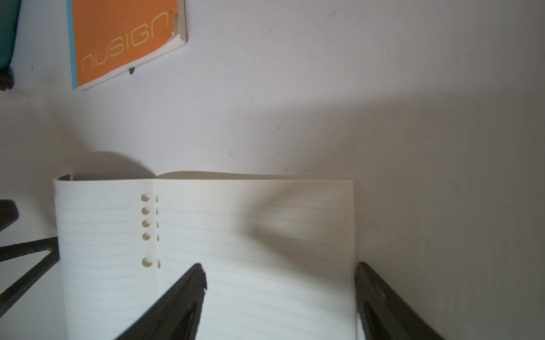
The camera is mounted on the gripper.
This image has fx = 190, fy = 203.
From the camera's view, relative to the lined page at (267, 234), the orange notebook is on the left.
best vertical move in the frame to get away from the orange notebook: down
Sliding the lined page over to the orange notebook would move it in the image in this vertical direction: up.
